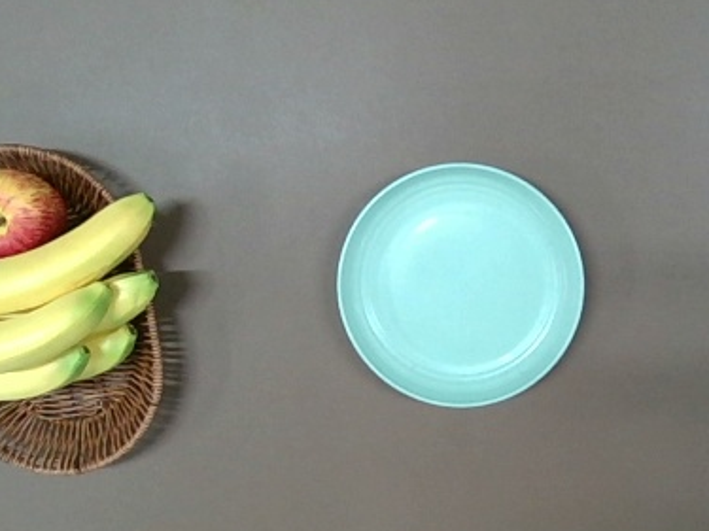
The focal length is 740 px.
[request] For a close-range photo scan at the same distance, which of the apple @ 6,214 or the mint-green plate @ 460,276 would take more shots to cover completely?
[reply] the mint-green plate
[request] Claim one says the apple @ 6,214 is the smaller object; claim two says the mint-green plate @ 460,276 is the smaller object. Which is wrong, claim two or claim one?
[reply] claim two
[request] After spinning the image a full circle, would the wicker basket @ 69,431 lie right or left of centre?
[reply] left
